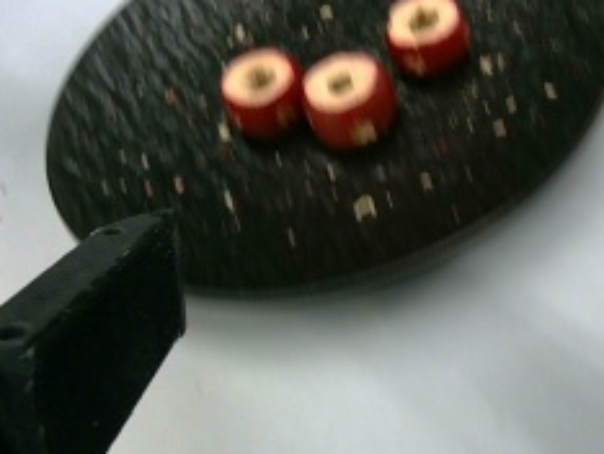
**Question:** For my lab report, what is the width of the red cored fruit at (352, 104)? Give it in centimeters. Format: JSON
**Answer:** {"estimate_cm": 2.9}

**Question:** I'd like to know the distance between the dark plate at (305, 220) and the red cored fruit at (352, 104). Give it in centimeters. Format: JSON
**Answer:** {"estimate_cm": 3.9}

